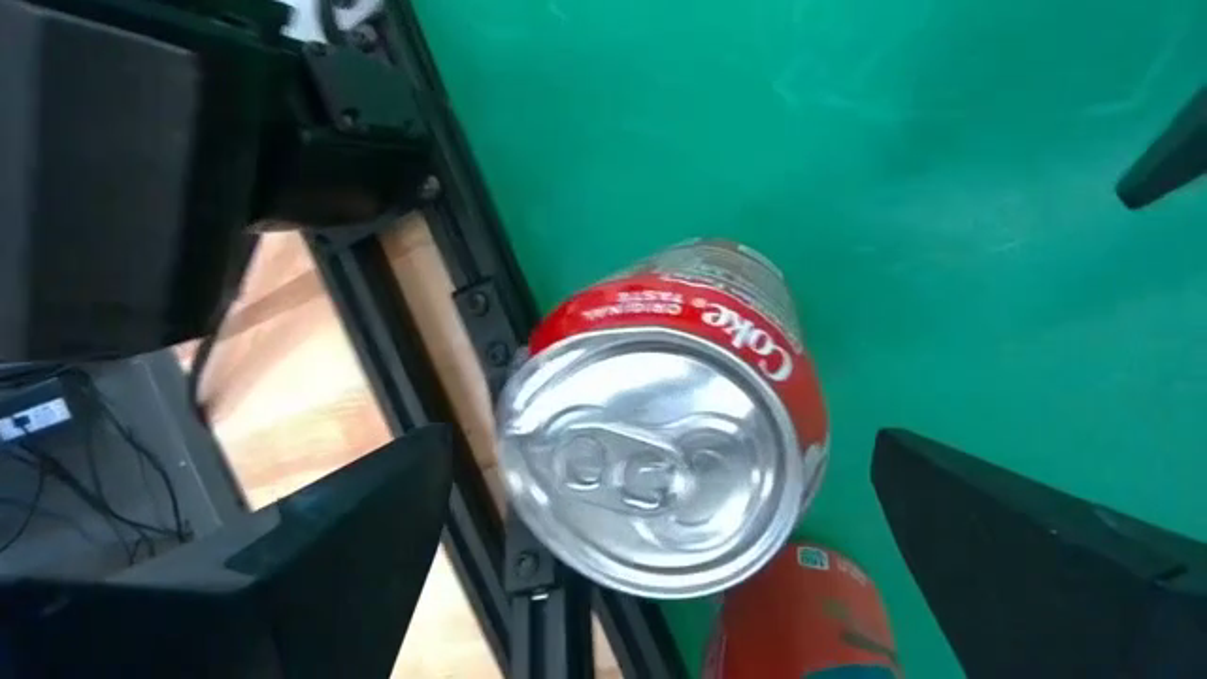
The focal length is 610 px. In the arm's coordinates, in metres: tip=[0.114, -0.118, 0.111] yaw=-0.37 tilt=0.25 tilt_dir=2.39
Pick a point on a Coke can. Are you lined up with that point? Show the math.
Coke can: pixel (659, 453)
Where the gripper would land: (665, 451)
Gap right in the picture ≈ 0.000 m
Gap up in the picture ≈ 0.001 m
Picture right, in the arm's axes = (cos(yaw), sin(yaw)) = (cos(-0.37), sin(-0.37)) = (0.932, -0.362)
Picture up, in the arm's axes = (-sin(yaw), cos(yaw)) = (0.362, 0.932)
Move = gap right * picture right + gap up * picture up = 0.000 * (0.932, -0.362) + 0.001 * (0.362, 0.932) = (0.000, 0.001) m
Target = tip + move = (0.114, -0.118) + (0.000, 0.001) = (0.114, -0.117) m
Distance to move = sqrt(0.000^2 + 0.001^2) = 0.001 m
Lined up (within 0.02 m)? 0.001 < 0.02, so yes
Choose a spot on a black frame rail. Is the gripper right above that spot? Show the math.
Black frame rail: pixel (472, 323)
Where the gripper would land: (665, 451)
Gap right in the picture ≈ -0.085 m
Gap up in the picture ≈ -0.002 m
Picture right, in the arm's axes = (cos(yaw), sin(yaw)) = (cos(-0.37), sin(-0.37)) = (0.932, -0.362)
Picture up, in the arm's axes = (-sin(yaw), cos(yaw)) = (0.362, 0.932)
Move = gap right * picture right + gap up * picture up = -0.085 * (0.932, -0.362) + (-0.002) * (0.362, 0.932) = (-0.080, 0.029) m
Target = tip + move = (0.114, -0.118) + (-0.080, 0.029) = (0.034, -0.089) m
Distance to move = sqrt((-0.080)^2 + 0.029^2) = 0.085 m
Lined up (within 0.02 m)? 0.085 >= 0.02, so no
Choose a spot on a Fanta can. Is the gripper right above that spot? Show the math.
Fanta can: pixel (802, 613)
Where the gripper would land: (665, 451)
Gap right in the picture ≈ 0.033 m
Gap up in the picture ≈ -0.080 m
Picture right, in the arm's axes = (cos(yaw), sin(yaw)) = (cos(-0.37), sin(-0.37)) = (0.932, -0.362)
Picture up, in the arm's axes = (-sin(yaw), cos(yaw)) = (0.362, 0.932)
Move = gap right * picture right + gap up * picture up = 0.033 * (0.932, -0.362) + (-0.080) * (0.362, 0.932) = (0.002, -0.087) m
Target = tip + move = (0.114, -0.118) + (0.002, -0.087) = (0.116, -0.205) m
Distance to move = sqrt(0.002^2 + (-0.087)^2) = 0.087 m
Lined up (within 0.02 m)? 0.087 >= 0.02, so no
